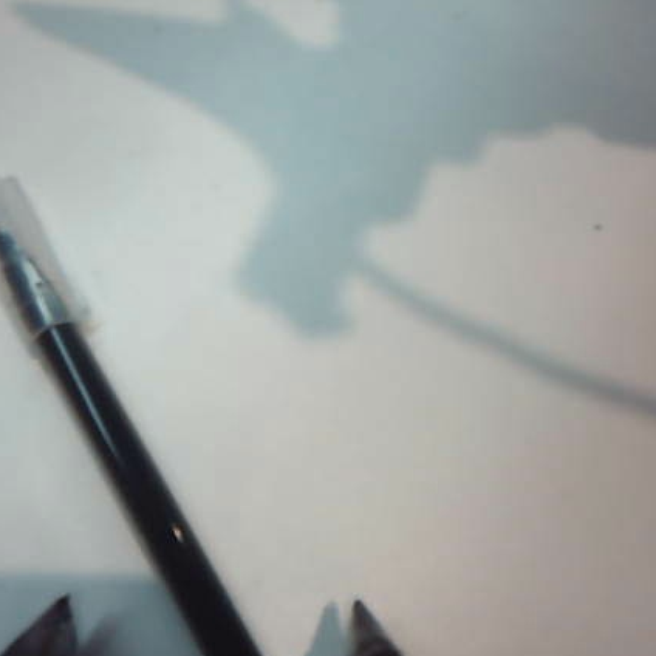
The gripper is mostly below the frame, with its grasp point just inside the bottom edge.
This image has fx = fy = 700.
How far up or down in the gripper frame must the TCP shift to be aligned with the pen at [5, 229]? Roughly 3.3 centimetres up.
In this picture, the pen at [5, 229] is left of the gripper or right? It's left for the pen at [5, 229].
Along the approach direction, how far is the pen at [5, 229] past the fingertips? 6.6 centimetres more.
